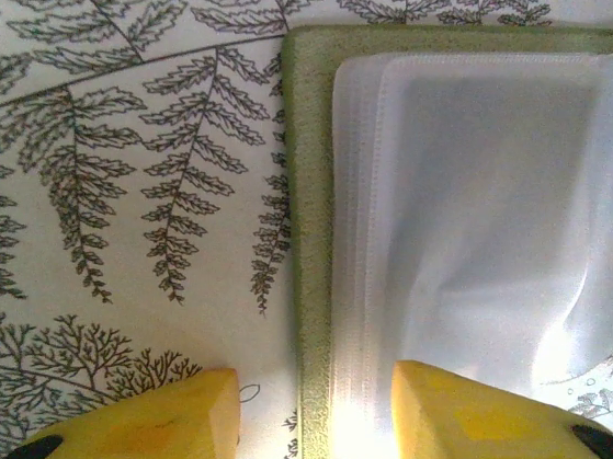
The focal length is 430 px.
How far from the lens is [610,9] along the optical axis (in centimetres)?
10.5

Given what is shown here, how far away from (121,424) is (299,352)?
1.58 inches

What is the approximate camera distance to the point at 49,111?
6.2 cm

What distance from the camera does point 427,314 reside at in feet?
0.332

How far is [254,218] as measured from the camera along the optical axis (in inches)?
3.23

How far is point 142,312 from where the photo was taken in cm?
7.8

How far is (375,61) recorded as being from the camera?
3.00 inches

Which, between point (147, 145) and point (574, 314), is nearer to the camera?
point (147, 145)

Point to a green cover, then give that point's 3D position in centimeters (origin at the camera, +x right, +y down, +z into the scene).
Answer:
[309, 238], at (0.1, 0.2, 8.8)

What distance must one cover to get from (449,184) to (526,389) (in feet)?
0.305

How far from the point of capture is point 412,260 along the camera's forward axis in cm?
9.3

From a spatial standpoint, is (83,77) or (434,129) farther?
(434,129)

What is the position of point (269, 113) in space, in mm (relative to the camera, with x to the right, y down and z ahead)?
(-7, -21, 76)

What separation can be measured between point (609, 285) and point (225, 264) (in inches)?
5.16

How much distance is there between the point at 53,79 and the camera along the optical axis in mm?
61

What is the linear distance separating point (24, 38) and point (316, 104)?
0.150 feet

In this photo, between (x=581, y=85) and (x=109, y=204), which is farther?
(x=581, y=85)

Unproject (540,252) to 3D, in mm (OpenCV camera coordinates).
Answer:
(62, 6, 112)
